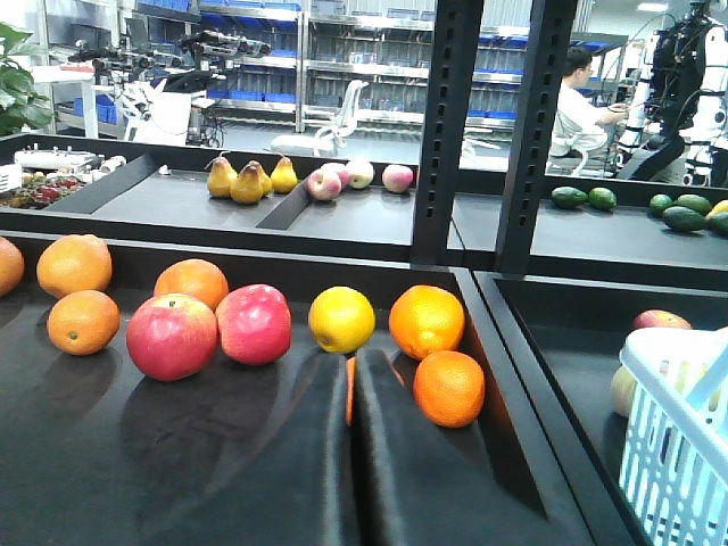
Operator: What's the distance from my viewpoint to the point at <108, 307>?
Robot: approx. 67.2 cm
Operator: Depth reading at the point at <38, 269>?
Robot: approx. 77.5 cm
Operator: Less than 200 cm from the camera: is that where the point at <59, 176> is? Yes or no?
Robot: yes
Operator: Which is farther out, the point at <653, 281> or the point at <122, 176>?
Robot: the point at <122, 176>
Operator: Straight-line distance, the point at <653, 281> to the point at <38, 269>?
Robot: approx. 92.7 cm
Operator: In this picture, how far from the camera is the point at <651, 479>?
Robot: approx. 44.2 cm
